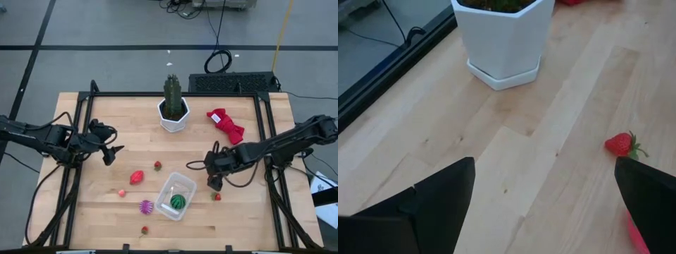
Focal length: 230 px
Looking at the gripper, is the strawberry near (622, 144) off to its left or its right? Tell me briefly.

Right, no doubt.

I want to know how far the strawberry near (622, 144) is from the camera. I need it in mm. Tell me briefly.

It's 299 millimetres away.

